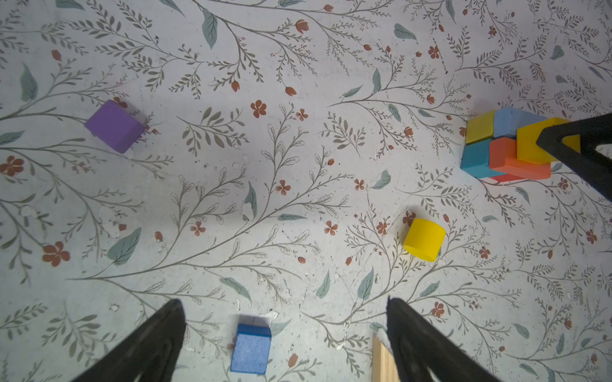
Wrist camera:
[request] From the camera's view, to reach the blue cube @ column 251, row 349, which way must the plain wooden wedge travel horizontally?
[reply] left
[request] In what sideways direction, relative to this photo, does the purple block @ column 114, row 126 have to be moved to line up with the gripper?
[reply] right
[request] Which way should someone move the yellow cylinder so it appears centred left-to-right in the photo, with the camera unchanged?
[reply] left
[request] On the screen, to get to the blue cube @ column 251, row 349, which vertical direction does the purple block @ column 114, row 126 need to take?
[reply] down
